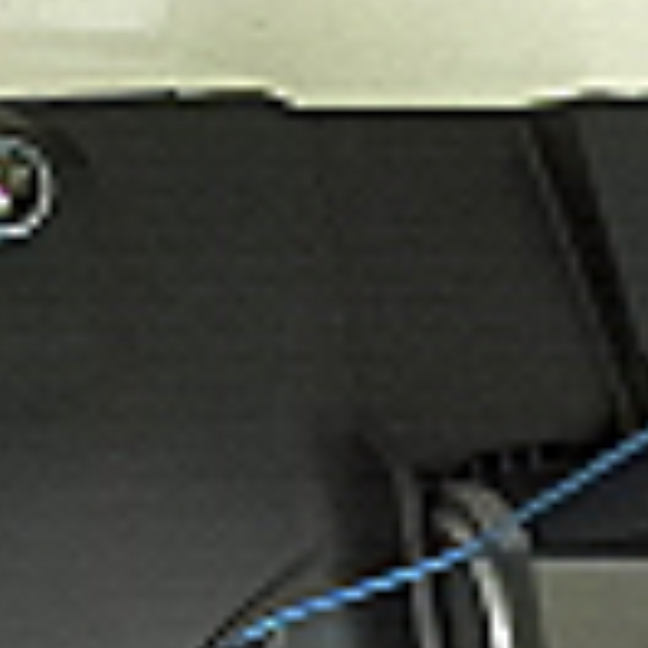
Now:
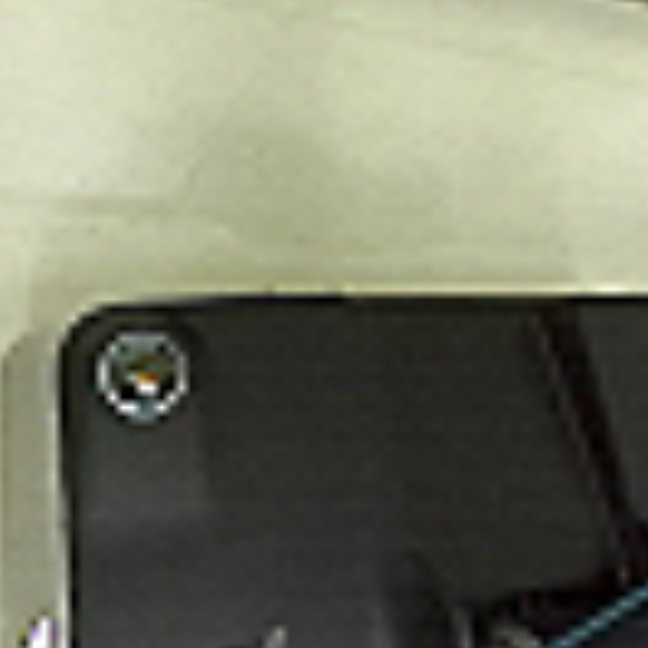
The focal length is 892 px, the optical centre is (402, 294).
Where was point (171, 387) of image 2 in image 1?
[31, 205]
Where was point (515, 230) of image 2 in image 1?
[519, 52]
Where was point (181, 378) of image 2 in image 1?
[43, 193]
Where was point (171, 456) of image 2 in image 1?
[33, 289]
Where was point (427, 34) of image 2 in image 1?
out of view
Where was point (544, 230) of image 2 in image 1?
[555, 51]
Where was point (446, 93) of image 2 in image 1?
out of view
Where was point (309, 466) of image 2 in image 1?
[218, 300]
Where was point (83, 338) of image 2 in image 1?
out of view
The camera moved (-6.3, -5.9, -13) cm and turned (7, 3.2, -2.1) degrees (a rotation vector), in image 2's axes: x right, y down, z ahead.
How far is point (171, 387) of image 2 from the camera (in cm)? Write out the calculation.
In image 1: (31, 205)
Lens distortion: small
Without the rotation = (31, 205) rotated by (-7, -3.2, 2.1) degrees = (-25, 299)
Shift in x = -25 - 171 = -196 px
Pixels from centre = -25 - 402 = -427 px
Depth = (focal length * move right - pixels from centre * move ahead) / shift = (892 * (-6.3) - (-427) * (-13)) / (-196) = (-5619.6 - 5551) / (-196) = -11170.6 / (-196) = 57.0 cm
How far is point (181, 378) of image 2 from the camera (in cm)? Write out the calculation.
In image 1: (43, 193)
Lens distortion: small
Without the rotation = (43, 193) rotated by (-7, -3.2, 2.1) degrees = (-11, 287)
Shift in x = -11 - 181 = -192 px
Pixels from centre = -11 - 402 = -413 px
Depth = (focal length * move right - pixels from centre * move ahead) / shift = (892 * (-6.3) - (-413) * (-13)) / (-192) = (-5619.6 - 5369) / (-192) = -10988.6 / (-192) = 57.2 cm
